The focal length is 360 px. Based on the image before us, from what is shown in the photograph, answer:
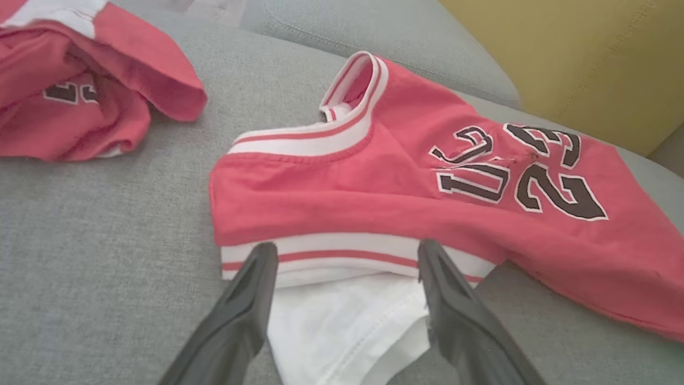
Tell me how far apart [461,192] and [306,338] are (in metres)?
0.130

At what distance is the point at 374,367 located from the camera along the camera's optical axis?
149 mm

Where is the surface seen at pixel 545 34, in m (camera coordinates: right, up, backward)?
(0.432, 0.335, -0.766)

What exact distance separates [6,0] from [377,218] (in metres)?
0.225

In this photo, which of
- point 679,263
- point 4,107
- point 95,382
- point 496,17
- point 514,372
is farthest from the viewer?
point 496,17

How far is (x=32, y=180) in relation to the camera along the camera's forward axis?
16.7 centimetres

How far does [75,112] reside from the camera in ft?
0.604

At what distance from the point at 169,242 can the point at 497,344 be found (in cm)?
15.1

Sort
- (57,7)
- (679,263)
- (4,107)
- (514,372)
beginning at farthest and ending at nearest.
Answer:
(679,263), (57,7), (4,107), (514,372)

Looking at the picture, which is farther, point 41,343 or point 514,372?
point 41,343

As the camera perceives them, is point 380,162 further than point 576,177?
No

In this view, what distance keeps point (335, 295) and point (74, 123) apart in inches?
6.21

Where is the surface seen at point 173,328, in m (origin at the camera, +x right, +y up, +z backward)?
(-0.070, -0.056, -0.143)

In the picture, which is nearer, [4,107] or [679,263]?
[4,107]

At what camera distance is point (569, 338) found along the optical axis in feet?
0.681

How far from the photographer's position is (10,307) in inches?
5.08

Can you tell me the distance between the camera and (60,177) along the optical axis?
0.172 meters

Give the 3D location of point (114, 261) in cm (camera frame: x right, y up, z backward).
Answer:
(-10.0, -3.0, -15.3)

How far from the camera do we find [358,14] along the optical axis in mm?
653

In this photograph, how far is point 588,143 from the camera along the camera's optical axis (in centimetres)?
29.8

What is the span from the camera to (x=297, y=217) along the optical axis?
16.7 centimetres

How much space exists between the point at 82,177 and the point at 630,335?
34.7 cm

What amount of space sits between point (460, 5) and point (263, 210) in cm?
125.3
